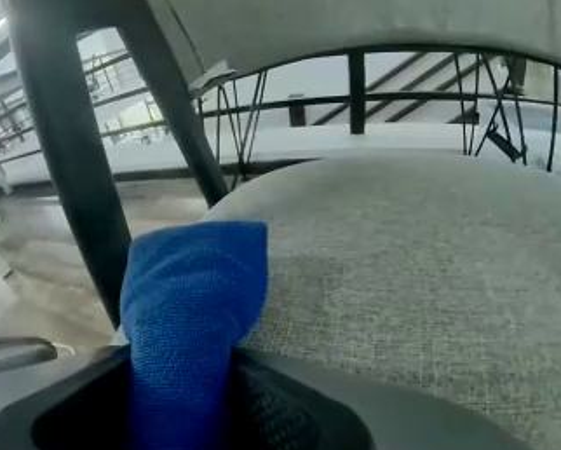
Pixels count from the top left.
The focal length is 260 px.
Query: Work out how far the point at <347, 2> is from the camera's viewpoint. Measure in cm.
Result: around 25.8 centimeters
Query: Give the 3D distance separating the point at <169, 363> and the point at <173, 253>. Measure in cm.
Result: around 4.4 centimeters
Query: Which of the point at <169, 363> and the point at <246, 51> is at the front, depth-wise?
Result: the point at <169, 363>
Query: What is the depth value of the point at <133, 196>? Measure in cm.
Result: around 110.2 centimeters
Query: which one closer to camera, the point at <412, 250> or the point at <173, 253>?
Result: the point at <173, 253>
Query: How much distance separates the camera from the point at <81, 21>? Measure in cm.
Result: around 9.7 centimeters
